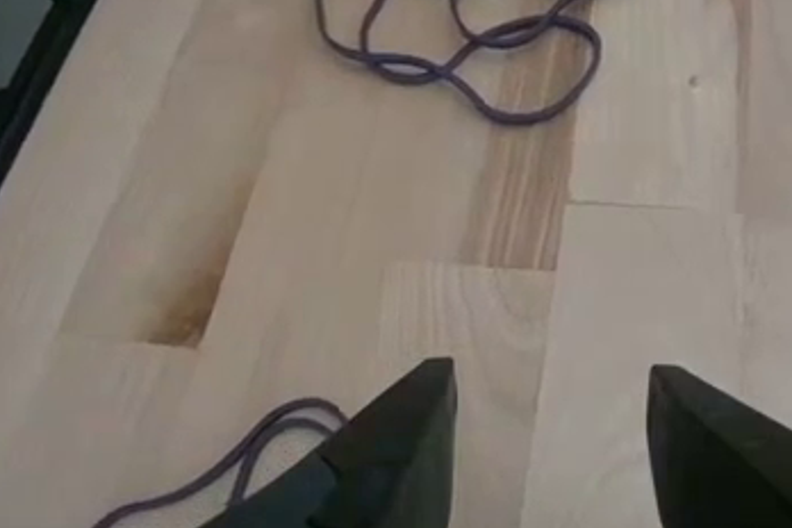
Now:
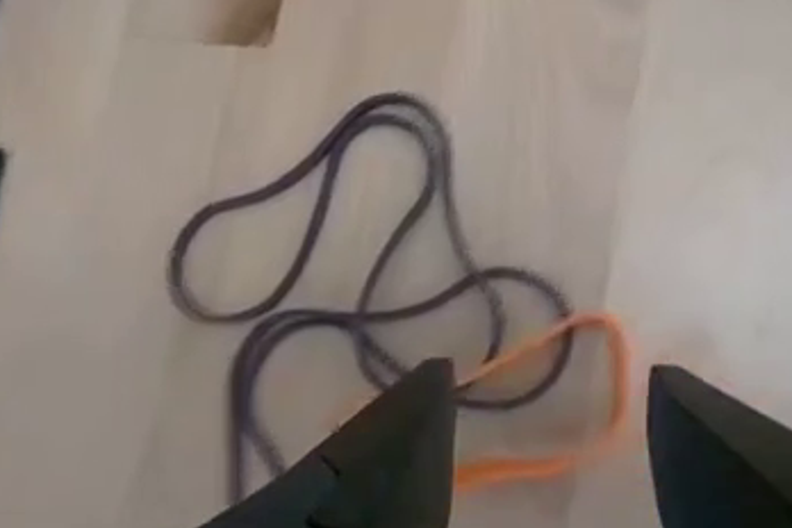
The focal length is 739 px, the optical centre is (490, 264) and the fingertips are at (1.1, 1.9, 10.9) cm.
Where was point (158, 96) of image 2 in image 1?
[83, 393]
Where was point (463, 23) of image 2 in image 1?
[380, 330]
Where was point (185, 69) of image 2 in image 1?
[113, 368]
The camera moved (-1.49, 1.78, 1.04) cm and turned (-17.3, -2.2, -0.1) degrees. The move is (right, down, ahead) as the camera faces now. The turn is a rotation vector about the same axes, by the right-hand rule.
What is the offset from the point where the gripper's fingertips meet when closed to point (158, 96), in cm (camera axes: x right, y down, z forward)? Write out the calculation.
Match in image 1: (83, 393)
Lens distortion: small
Corrected for the turn = (83, 393) rotated by (17.3, 2.2, 0.1) degrees = (122, 167)
Parallax in y = 167 − 96 = 71 px
Pixels from centre = 167 − 264 = -97 px
Depth = (focal length × move down − pixels from centre × move ahead) / parallax = (739 × 1.78 − (-97) × 1.04) / 71 = (1315.42 − (-100.88)) / 71 = 1416.3 / 71 = 19.9 cm
Right of the camera = (x − centre x) × depth / focal length = (158 − 490) × 19.9 / 739 = -8.9 cm
Down from the camera = (y − centre y) × depth / focal length = (96 − 264) × 19.9 / 739 = -4.5 cm
Offset = (right, down, depth) − fingertips = (-8.9, -4.5, 19.9) − (1.1, 1.9, 10.9) = (-10.0, -6.4, 9.0) cm
If I closed now, would that point be between the fingertips? no
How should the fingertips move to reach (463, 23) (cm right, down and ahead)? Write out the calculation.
Match in image 1: (380, 330)
Lens distortion: small
Corrected for the turn = (380, 330) rotated by (17.3, 2.2, 0.1) degrees = (407, 104)
Parallax in y = 104 − 23 = 81 px
Pixels from centre = 104 − 264 = -160 px
Depth = (focal length × move down − pixels from centre × move ahead) / parallax = (739 × 1.78 − (-160) × 1.04) / 81 = (1315.42 − (-166.4)) / 81 = 1481.82 / 81 = 18.3 cm
Right of the camera = (x − centre x) × depth / focal length = (463 − 490) × 18.3 / 739 = -0.7 cm
Down from the camera = (y − centre y) × depth / focal length = (23 − 264) × 18.3 / 739 = -6.0 cm
Offset = (right, down, depth) − fingertips = (-0.7, -6.0, 18.3) − (1.1, 1.9, 10.9) = (-1.8, -7.9, 7.4) cm
If I closed now, would that point be between the fingertips? no
